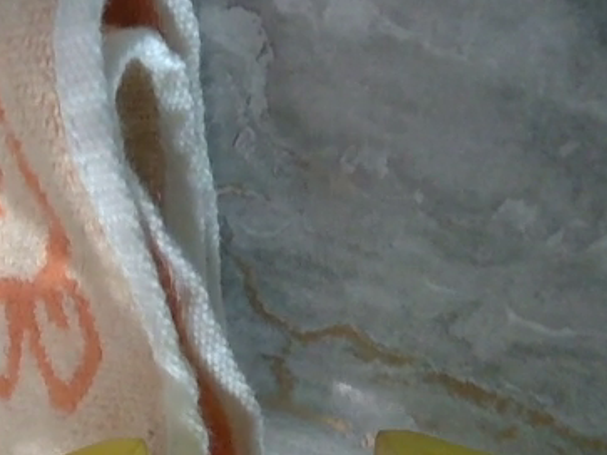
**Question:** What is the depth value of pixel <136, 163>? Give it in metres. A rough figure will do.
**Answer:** 0.10 m

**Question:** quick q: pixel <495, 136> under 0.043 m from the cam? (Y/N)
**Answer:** N

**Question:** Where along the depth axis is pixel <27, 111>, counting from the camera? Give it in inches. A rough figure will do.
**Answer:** 4 in

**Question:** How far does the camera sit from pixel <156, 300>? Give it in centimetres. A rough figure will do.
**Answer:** 9 cm

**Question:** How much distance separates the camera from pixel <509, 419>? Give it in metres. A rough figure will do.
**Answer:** 0.10 m

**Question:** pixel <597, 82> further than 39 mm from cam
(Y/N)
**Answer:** Y

